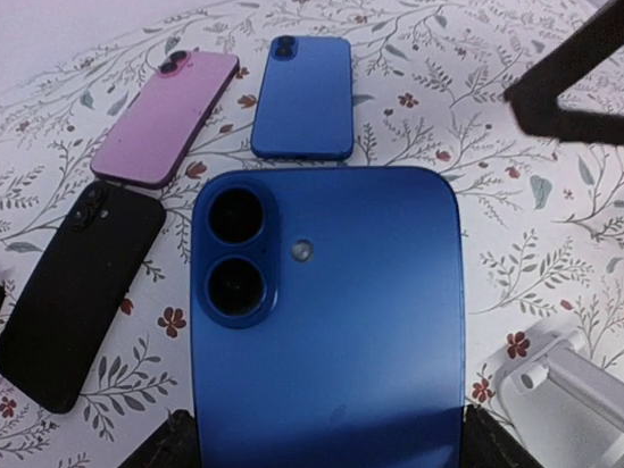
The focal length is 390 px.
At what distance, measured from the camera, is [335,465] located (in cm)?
8.6

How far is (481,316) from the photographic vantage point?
205 millimetres

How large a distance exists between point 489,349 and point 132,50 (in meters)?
0.399

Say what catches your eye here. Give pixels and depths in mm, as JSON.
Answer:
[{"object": "lighter blue phone", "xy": [300, 97], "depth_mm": 281}, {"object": "dark blue phone", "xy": [326, 334], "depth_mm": 92}, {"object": "black phone", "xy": [76, 294], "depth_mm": 203}, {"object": "pink phone", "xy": [164, 119], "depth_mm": 271}]

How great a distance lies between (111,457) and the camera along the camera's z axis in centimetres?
16.5

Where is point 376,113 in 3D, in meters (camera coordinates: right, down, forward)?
(0.049, -0.092, 0.283)

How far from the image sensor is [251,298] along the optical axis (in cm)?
9.4

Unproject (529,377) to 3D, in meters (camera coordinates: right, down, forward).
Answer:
(0.108, 0.072, 0.165)

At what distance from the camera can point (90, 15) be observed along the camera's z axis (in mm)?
312

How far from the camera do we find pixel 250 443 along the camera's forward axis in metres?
0.088

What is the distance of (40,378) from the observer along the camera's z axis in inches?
6.93

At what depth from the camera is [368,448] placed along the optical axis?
0.086 metres

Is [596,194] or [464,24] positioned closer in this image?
[596,194]

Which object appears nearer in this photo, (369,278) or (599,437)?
(369,278)

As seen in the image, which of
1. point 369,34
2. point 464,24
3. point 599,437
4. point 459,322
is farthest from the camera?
point 464,24

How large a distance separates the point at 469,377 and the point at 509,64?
1.007 feet

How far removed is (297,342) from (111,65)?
35.6 centimetres

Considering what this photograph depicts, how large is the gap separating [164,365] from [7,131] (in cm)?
28.6
